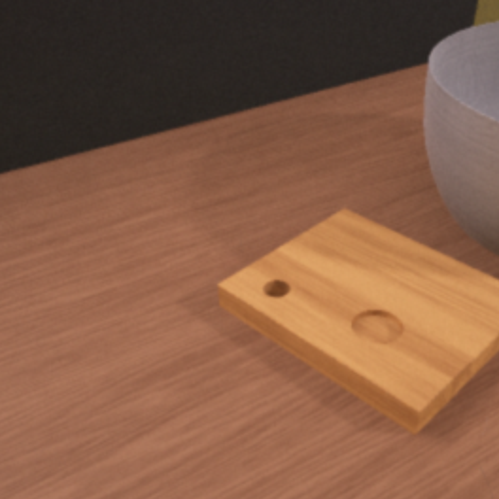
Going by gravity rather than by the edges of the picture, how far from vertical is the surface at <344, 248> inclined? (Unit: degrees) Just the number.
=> 90
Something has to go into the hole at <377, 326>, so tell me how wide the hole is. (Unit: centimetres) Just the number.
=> 2.9
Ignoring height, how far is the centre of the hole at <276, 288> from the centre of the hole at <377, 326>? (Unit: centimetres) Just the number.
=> 6.7
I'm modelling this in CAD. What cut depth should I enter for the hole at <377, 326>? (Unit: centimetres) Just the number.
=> 0.5
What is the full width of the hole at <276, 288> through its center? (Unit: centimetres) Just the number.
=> 1.7
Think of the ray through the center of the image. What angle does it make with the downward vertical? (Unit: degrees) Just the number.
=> 55
